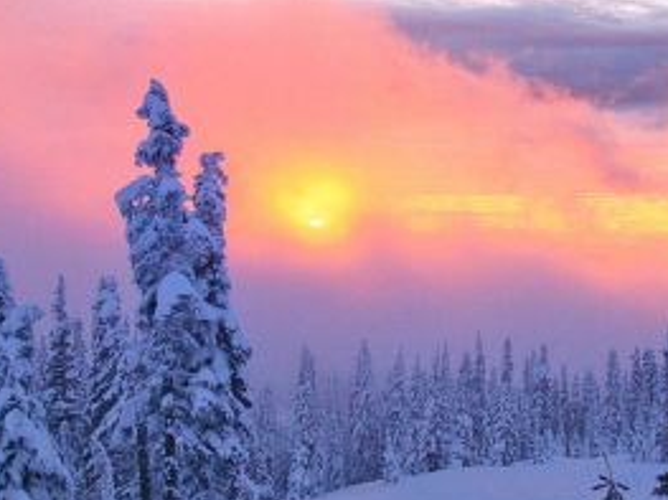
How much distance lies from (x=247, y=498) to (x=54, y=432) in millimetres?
11653

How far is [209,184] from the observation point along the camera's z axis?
2983 centimetres

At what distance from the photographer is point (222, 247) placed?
29.5 meters

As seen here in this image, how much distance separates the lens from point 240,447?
2800 centimetres

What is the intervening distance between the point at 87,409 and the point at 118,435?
1967 centimetres

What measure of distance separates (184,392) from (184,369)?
2.28 ft

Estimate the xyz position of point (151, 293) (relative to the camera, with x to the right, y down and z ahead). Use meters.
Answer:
(-5.29, 1.23, 26.57)

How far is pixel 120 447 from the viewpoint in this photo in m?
28.9

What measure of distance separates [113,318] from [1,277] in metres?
12.7

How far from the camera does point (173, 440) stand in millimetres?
26736

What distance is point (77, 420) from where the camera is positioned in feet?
121

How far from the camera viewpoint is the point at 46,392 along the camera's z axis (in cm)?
3650

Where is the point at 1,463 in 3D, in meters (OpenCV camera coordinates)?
(-8.91, 5.67, 24.73)

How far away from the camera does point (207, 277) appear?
28.3 meters

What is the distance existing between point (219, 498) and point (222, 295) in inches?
241

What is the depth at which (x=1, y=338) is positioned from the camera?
82.8ft

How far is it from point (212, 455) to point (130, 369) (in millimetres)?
3432

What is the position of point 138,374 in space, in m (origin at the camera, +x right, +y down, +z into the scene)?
(-5.68, 3.56, 26.78)
